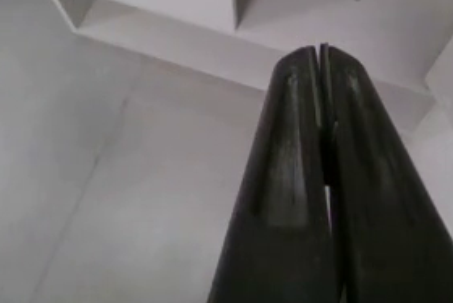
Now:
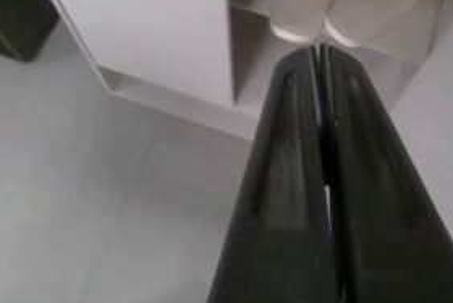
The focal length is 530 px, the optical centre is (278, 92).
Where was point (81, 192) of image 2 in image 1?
[33, 161]
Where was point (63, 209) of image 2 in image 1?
[8, 184]
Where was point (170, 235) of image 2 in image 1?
[148, 216]
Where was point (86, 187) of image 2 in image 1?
[39, 154]
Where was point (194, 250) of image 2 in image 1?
[181, 235]
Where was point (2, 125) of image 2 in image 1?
out of view
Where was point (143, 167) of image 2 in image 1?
[114, 128]
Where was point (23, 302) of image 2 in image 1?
out of view
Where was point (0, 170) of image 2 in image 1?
out of view
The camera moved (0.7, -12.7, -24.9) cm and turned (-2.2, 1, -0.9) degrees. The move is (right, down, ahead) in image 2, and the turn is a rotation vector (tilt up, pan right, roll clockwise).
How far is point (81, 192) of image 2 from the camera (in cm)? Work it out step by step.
Same point in image 1: (33, 161)
Lens distortion: small
With the camera's turn undone = (33, 161) rotated by (2.2, -1, 0.9) degrees = (22, 137)
Disparity in x = 22 - 81 = -59 px
Pixels from centre = 22 - 278 = -256 px
Depth = (focal length · move right - pixels from centre · move ahead) / disparity = (530 · 0.7 - (-256) · (-24.9)) / (-59) = (371 - 6374.4) / (-59) = -6003.4 / (-59) = 101.8 cm
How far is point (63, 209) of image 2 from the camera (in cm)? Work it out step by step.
Same point in image 1: (8, 184)
Lens distortion: small
With the camera's turn undone = (8, 184) rotated by (2.2, -1, 0.9) degrees = (-3, 160)
Disparity in x = -3 - 63 = -66 px
Pixels from centre = -3 - 278 = -281 px
Depth = (focal length · move right - pixels from centre · move ahead) / disparity = (530 · 0.7 - (-281) · (-24.9)) / (-66) = (371 - 6996.9) / (-66) = -6625.9 / (-66) = 100.4 cm
